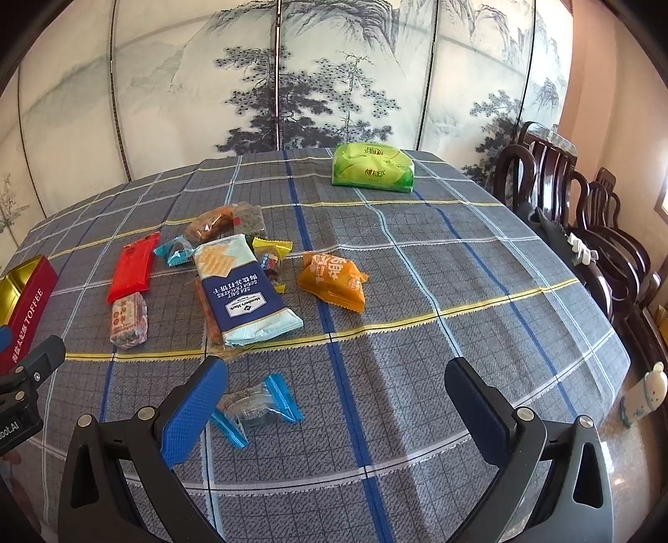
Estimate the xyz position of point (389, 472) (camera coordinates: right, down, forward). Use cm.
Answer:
(3.5, 12.3, 13.1)

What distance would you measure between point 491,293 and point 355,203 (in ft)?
0.748

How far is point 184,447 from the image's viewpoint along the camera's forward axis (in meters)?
0.060

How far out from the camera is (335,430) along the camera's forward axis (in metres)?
0.153

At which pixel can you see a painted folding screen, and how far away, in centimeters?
(292, 84), 53.5 centimeters

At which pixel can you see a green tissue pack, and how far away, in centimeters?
(374,167), 38.1 centimeters

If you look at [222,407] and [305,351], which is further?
[305,351]

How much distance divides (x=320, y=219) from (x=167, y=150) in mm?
616

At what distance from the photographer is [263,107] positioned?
56.5 centimetres

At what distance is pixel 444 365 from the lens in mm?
191

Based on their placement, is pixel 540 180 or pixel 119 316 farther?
pixel 540 180

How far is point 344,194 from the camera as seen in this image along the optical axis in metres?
0.387

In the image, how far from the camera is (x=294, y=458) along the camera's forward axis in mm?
137

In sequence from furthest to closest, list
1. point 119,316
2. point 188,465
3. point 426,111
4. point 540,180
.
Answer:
point 540,180 → point 426,111 → point 119,316 → point 188,465

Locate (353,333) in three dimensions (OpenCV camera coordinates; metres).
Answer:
(0.015, 0.041, 0.209)

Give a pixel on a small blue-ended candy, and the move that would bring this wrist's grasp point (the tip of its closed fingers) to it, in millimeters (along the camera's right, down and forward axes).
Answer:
(255, 403), offset (-51, 38, 13)

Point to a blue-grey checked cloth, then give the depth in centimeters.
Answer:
[459,293], 24.7 centimeters

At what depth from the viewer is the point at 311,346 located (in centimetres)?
19.9

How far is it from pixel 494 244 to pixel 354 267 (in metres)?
0.246

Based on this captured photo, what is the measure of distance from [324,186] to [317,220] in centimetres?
11.7

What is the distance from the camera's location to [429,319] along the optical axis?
22.4 cm

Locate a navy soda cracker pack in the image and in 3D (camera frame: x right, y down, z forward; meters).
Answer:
(246,293), at (-0.069, 0.008, 0.193)

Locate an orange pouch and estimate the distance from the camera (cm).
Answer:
[334,280], 21.2 cm
